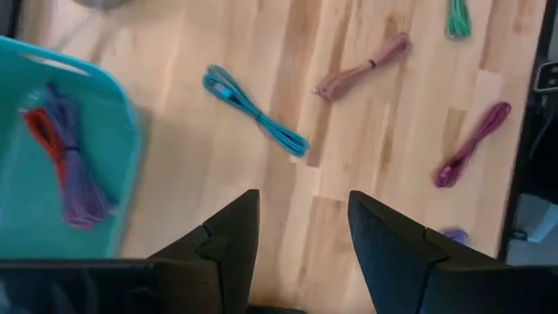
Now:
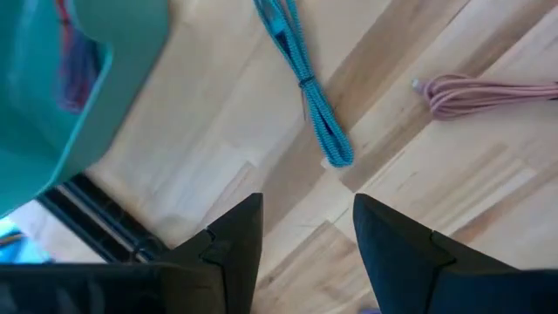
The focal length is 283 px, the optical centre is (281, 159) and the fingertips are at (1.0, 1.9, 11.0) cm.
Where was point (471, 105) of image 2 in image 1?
[345, 85]
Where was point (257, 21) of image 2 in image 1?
[210, 95]
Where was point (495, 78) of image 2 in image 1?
[348, 67]
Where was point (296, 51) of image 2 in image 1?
[246, 101]
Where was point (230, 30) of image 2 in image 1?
[193, 107]
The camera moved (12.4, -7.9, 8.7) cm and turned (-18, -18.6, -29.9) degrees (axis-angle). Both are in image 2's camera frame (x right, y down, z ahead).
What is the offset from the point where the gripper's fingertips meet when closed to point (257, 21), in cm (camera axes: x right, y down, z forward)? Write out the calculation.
Match in image 1: (210, 95)
Lens distortion: small
Corrected for the turn = (210, 95) rotated by (18, 18.6, 29.9) degrees = (369, -12)
Shift in x = 369 - 257 = 112 px
Pixels from centre = 369 - 281 = 88 px
Depth = (focal length * move right - pixels from centre * move ahead) / shift = (283 * 12.4 - 88 * 8.7) / 112 = (3509.2 - 765.6) / 112 = 2743.6 / 112 = 24.5 cm
Right of the camera = (x - centre x) * depth / focal length = (257 - 281) * 24.5 / 283 = -2.1 cm
Down from the camera = (y - centre y) * depth / focal length = (21 - 159) * 24.5 / 283 = -11.9 cm
From the fingertips = (right, down, depth) - fingertips = (-2.1, -11.9, 24.5) - (1.0, 1.9, 11.0) = (-3.1, -13.8, 13.5) cm
Would closing now pinch that exact spot? no
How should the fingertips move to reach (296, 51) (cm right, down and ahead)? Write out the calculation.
Match in image 1: (246, 101)
Lens distortion: small
Corrected for the turn = (246, 101) rotated by (18, 18.6, 29.9) degrees = (402, 12)
Shift in x = 402 - 296 = 106 px
Pixels from centre = 402 - 281 = 121 px
Depth = (focal length * move right - pixels from centre * move ahead) / shift = (283 * 12.4 - 121 * 8.7) / 106 = (3509.2 - 1052.7) / 106 = 2456.5 / 106 = 23.2 cm
Right of the camera = (x - centre x) * depth / focal length = (296 - 281) * 23.2 / 283 = 1.2 cm
Down from the camera = (y - centre y) * depth / focal length = (51 - 159) * 23.2 / 283 = -8.9 cm
From the fingertips = (right, down, depth) - fingertips = (1.2, -8.9, 23.2) - (1.0, 1.9, 11.0) = (0.2, -10.8, 12.2) cm
Would closing now pinch that exact spot? no
